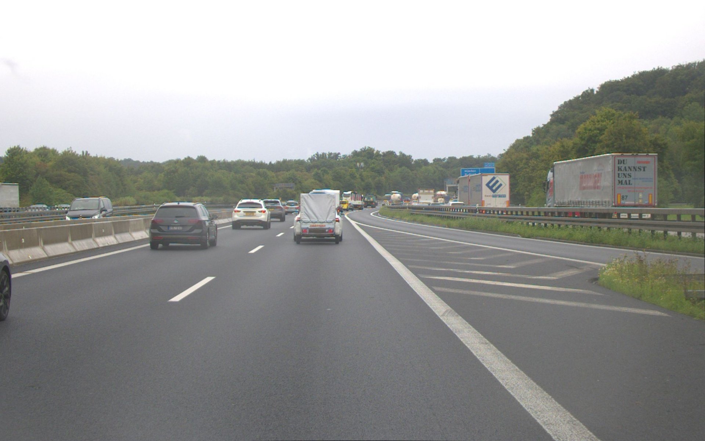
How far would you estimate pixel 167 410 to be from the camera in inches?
360

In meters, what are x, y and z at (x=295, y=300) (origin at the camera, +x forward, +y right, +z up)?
(19.04, -0.82, -1.27)

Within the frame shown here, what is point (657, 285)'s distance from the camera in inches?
809

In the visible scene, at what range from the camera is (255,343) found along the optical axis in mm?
13401

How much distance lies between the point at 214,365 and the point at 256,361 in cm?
44

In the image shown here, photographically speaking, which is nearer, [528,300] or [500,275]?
[528,300]

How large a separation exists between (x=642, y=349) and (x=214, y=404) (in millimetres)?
5421

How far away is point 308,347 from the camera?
13057mm

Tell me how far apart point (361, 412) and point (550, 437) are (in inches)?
62.7

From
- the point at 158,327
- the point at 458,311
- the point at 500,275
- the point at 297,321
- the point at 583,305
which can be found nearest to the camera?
the point at 158,327

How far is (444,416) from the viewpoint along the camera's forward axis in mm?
8932

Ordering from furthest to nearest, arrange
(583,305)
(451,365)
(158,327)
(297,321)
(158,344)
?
(583,305) → (297,321) → (158,327) → (158,344) → (451,365)

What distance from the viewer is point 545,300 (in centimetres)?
1934

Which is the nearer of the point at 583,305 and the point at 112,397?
the point at 112,397

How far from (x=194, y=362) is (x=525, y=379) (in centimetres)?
314

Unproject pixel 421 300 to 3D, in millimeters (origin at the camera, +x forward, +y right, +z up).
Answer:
(19100, 1086, -1274)

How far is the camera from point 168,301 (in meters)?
18.7

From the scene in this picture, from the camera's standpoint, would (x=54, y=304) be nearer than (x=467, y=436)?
No

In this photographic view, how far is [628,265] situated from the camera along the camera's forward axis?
25.1 metres

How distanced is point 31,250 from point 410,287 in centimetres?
1142

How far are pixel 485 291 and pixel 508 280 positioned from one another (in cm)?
307

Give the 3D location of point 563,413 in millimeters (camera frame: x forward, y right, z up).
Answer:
(8992, 1523, -1404)

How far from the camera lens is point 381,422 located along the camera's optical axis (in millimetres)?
8673
